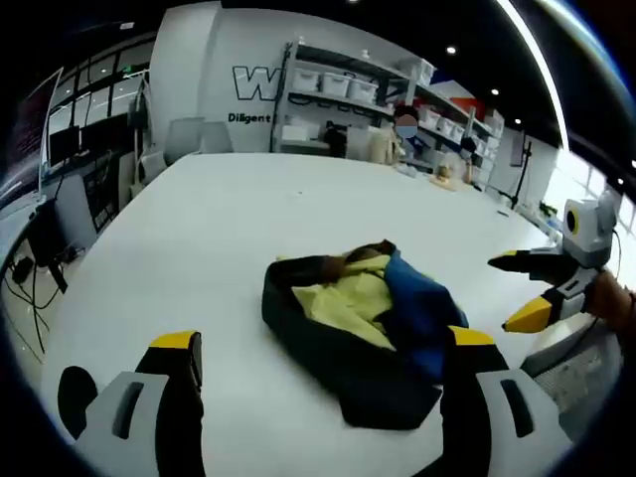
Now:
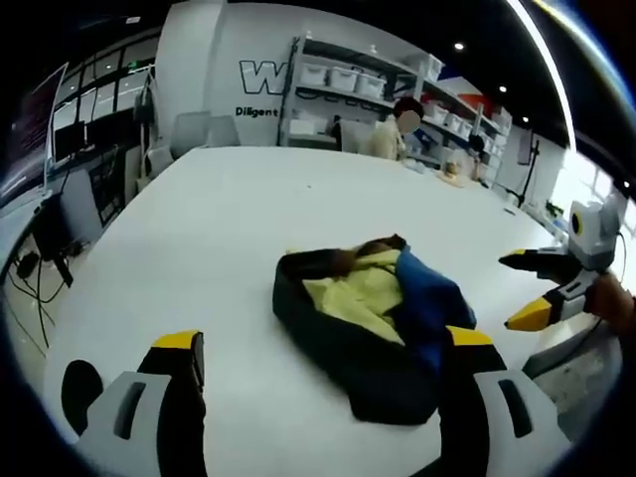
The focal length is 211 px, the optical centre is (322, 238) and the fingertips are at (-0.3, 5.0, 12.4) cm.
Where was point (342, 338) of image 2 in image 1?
[332, 344]
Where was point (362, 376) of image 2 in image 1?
[352, 382]
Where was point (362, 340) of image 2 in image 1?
[351, 346]
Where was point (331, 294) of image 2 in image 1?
[320, 301]
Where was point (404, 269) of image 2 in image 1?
[394, 274]
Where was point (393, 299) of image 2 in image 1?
[383, 305]
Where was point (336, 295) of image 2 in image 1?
[326, 302]
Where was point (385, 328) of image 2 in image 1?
[374, 334]
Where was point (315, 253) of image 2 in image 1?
[304, 260]
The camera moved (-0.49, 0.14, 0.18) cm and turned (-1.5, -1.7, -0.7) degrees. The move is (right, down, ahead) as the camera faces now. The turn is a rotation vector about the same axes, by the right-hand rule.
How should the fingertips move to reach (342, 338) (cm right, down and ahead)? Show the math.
Match in image 1: (332, 344)
Lens distortion: small
Without the rotation = (332, 344) rotated by (1.5, 1.7, 0.7) degrees = (337, 337)
Parallax in x = 337 - 342 = -5 px, too small to triangulate
Estimated depth ~ 16.3 cm
Right of the camera ~ 1.7 cm
Down from the camera ~ 8.4 cm
Offset = (right, down, depth) - fingertips = (1.7, 8.4, 16.3) - (-0.3, 5.0, 12.4) = (2.0, 3.4, 3.9) cm
Between the fingers? no
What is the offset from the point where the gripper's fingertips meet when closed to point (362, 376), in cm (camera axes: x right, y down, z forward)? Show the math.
Match in image 1: (352, 382)
Lens distortion: too large to triangulate
Estimated depth ~ 15.2 cm
Right of the camera ~ 3.4 cm
Down from the camera ~ 11.9 cm
Offset = (right, down, depth) - fingertips = (3.4, 11.9, 15.2) - (-0.3, 5.0, 12.4) = (3.7, 6.9, 2.8) cm
Between the fingers? no
